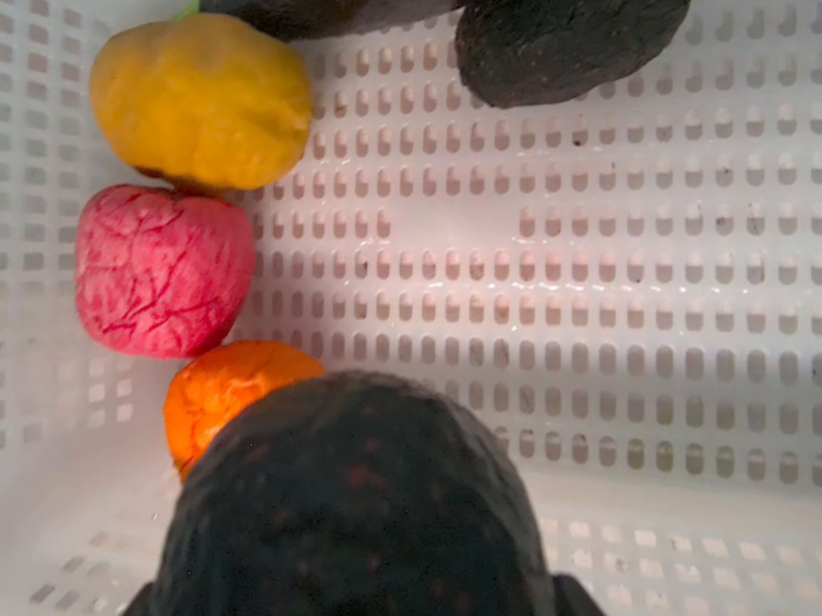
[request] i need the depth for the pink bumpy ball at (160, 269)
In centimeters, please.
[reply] 22.0
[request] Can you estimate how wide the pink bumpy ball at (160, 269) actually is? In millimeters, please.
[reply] 64
